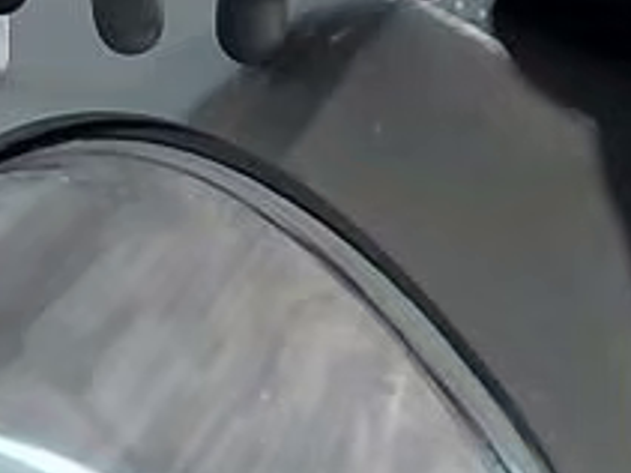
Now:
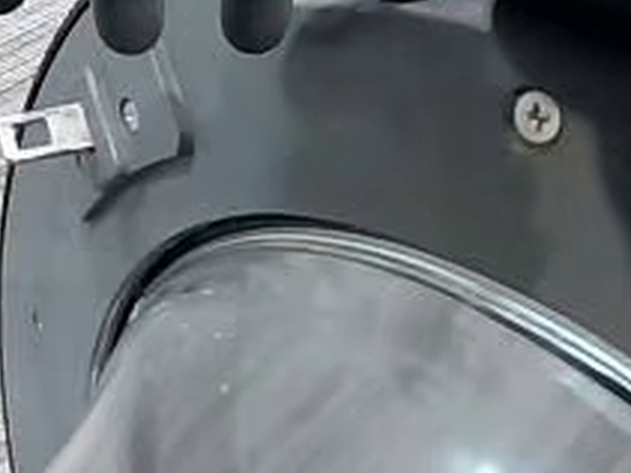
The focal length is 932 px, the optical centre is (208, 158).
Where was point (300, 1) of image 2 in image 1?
moved
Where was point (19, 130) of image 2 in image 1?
moved
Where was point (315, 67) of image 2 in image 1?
moved
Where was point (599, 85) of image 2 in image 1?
on the gripper
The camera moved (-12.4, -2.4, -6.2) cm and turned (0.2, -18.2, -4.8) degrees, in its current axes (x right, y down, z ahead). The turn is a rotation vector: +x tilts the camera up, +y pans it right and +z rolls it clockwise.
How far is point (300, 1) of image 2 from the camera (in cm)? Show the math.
Same point in image 1: it moved, so can't triangulate
Depth ~ 16.4 cm
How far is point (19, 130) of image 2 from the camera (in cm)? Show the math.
Same point in image 1: it moved, so can't triangulate
Depth ~ 21.1 cm
